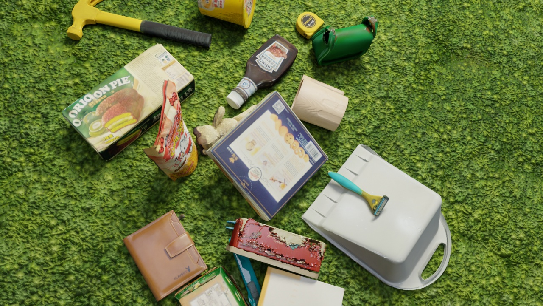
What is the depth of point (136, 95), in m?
0.753
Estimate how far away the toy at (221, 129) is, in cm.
80.2
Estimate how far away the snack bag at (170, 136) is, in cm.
69.7
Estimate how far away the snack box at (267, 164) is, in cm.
76.5
